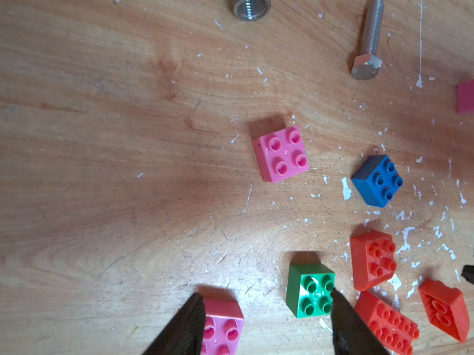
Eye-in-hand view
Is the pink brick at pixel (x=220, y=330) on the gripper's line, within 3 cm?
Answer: no
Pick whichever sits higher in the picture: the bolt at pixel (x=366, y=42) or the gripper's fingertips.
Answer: the bolt at pixel (x=366, y=42)
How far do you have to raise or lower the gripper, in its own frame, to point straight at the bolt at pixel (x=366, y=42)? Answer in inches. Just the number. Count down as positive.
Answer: -4.2
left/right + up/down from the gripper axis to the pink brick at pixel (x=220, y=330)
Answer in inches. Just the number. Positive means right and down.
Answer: (-1.1, 2.2)
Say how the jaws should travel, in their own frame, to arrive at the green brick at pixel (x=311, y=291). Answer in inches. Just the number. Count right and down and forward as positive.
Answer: (1.4, 2.0, 1.8)
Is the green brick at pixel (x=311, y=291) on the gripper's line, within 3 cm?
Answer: no
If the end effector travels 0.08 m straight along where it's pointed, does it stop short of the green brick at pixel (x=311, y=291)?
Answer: no
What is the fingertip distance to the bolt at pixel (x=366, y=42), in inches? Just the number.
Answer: 8.1
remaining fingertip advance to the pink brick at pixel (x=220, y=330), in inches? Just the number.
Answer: 0.8
